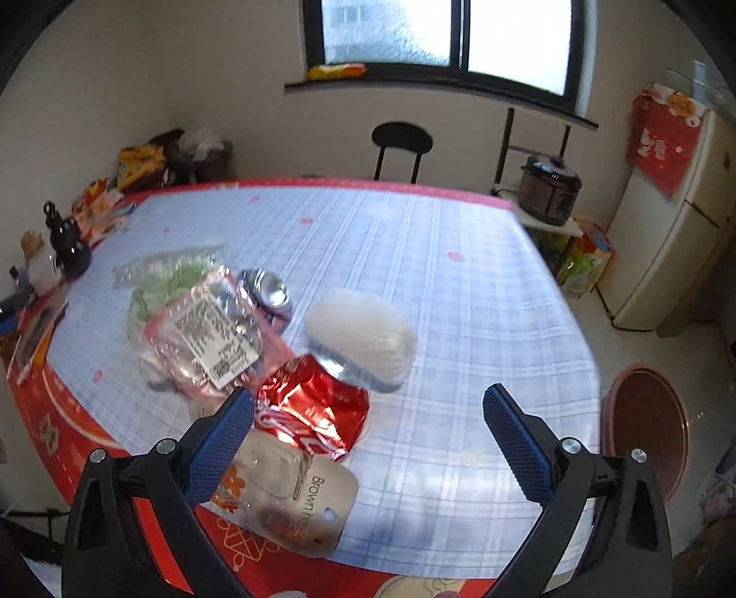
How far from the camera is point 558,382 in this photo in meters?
0.242

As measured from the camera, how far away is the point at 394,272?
0.390 metres

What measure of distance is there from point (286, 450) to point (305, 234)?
0.357m

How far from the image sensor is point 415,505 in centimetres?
19.9

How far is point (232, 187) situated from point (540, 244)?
4.848ft

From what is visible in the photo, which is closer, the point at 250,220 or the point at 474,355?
the point at 474,355

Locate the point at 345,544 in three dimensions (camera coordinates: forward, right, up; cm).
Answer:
(17.7, -1.8, -20.2)

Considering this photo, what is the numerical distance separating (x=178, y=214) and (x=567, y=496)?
778 mm

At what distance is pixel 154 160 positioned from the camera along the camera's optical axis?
0.868m

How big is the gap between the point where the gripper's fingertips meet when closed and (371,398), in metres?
0.153

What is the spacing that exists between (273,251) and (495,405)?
1.346 feet

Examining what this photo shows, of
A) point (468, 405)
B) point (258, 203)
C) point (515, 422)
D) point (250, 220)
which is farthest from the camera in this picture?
point (258, 203)

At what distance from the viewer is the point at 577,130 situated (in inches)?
36.66

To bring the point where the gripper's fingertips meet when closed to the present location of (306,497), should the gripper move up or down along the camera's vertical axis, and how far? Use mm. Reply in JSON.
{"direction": "down", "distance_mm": 108}

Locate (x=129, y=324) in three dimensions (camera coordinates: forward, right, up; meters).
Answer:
(0.283, -0.318, -0.024)

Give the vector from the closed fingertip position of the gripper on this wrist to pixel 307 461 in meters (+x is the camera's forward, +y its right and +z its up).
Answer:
(0.052, -0.044, -0.076)

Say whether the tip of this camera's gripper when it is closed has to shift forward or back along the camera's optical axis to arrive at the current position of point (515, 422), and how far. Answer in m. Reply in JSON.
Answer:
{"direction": "back", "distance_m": 0.051}

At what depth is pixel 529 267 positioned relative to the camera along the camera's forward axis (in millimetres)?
372

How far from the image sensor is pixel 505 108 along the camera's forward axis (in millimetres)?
967

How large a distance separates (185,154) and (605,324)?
2.314 m

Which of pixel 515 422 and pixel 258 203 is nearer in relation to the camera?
pixel 515 422

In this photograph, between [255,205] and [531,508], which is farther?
[255,205]

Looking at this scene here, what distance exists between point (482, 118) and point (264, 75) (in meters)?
1.039

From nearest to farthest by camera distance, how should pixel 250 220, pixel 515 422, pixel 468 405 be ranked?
pixel 515 422 < pixel 468 405 < pixel 250 220

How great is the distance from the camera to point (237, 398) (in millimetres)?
93

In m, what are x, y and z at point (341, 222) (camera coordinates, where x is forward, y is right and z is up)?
(0.477, -0.044, 0.145)

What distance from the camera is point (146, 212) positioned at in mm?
602
